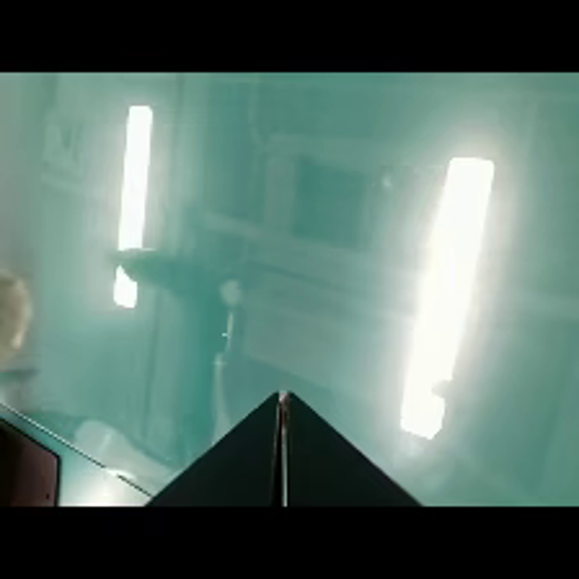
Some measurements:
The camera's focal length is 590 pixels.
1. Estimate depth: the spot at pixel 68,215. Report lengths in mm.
around 606 millimetres
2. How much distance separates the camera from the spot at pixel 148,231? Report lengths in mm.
around 536 millimetres
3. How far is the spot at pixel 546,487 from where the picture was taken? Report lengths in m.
around 0.356 metres
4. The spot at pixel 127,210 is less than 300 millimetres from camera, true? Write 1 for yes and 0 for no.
0
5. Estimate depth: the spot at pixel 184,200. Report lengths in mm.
around 504 millimetres
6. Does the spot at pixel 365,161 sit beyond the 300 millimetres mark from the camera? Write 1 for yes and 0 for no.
1
